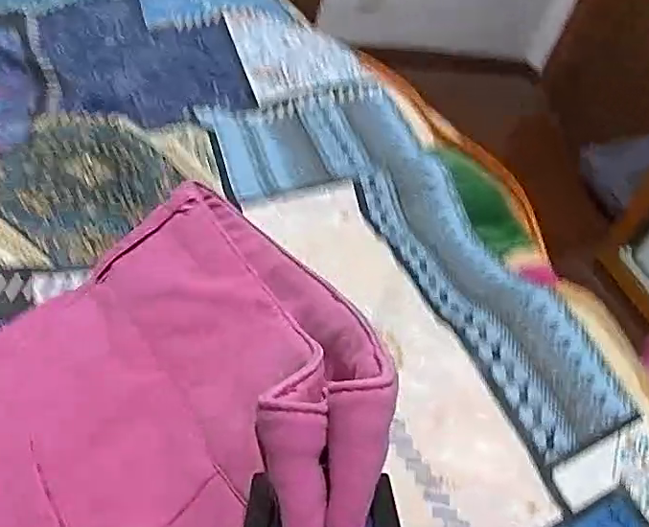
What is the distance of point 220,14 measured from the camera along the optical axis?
1.975ft

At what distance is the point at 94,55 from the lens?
0.556 metres

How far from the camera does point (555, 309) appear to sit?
0.373 meters

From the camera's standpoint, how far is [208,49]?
1.890 feet

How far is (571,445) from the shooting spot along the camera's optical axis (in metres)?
0.310

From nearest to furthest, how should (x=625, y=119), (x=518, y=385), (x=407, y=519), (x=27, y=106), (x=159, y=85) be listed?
(x=407, y=519), (x=518, y=385), (x=27, y=106), (x=159, y=85), (x=625, y=119)

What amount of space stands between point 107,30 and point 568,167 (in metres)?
1.626

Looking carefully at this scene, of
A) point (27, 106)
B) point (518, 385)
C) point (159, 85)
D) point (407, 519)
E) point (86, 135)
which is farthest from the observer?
point (159, 85)

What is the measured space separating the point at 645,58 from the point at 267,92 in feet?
5.901

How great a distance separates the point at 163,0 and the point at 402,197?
37.0cm

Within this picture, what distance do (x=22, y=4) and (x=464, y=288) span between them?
0.569m

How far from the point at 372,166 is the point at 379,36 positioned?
1.567m

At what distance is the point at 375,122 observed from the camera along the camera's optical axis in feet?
1.756

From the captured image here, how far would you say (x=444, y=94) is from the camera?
6.446 feet

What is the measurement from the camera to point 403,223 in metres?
0.462

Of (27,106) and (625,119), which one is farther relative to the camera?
(625,119)

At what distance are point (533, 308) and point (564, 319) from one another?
0.022 m

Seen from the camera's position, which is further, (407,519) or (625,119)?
(625,119)

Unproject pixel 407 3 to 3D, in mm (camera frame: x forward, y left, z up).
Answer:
(1842, -276, 884)

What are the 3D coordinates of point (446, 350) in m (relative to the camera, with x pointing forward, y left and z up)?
(0.355, -0.075, -0.052)

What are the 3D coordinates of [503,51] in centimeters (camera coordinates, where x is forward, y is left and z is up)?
(221.7, -71.7, 87.8)

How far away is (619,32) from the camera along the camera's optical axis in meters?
1.852

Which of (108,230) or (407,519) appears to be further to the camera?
(108,230)
